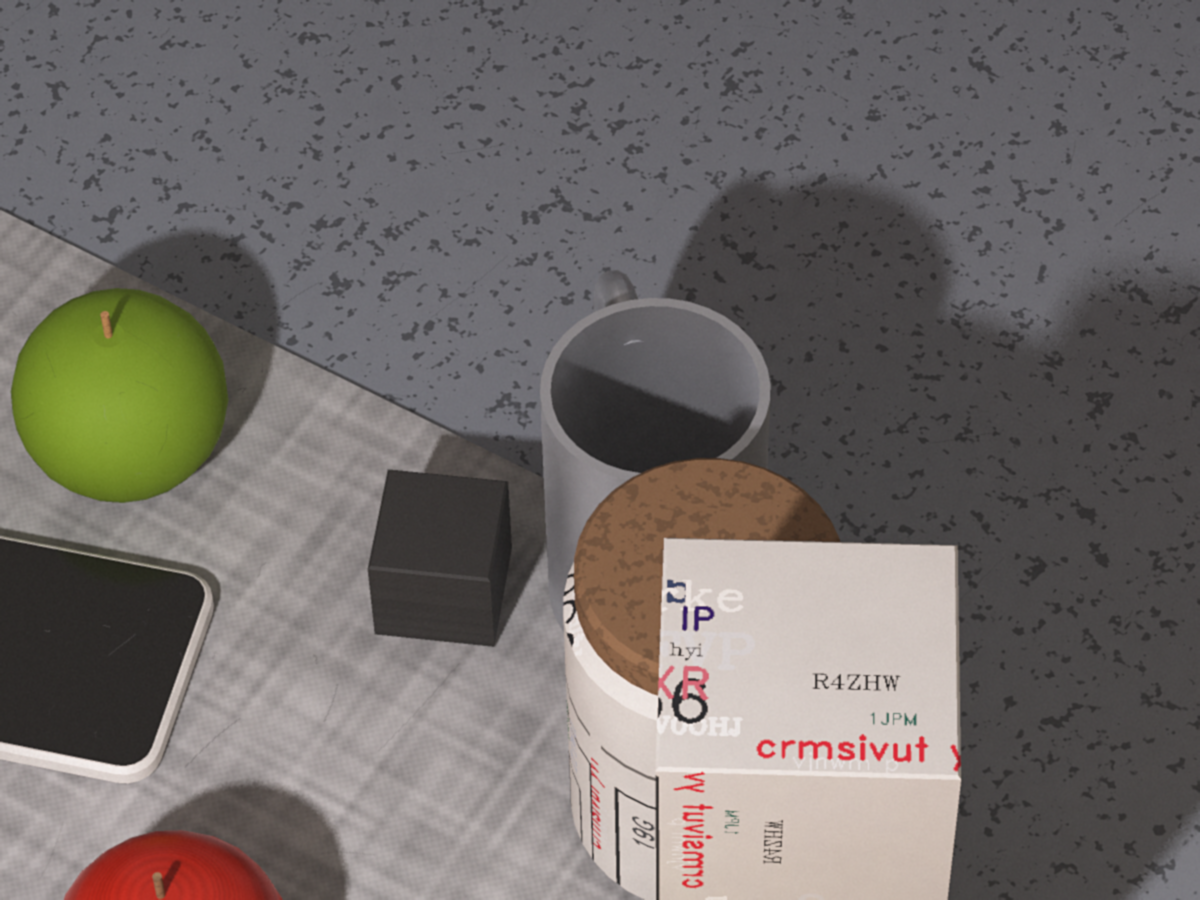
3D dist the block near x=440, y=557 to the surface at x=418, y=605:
2.0 centimeters
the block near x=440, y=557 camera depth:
118.9 centimeters
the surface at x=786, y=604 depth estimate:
98.0 centimeters
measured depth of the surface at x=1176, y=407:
126.7 centimeters
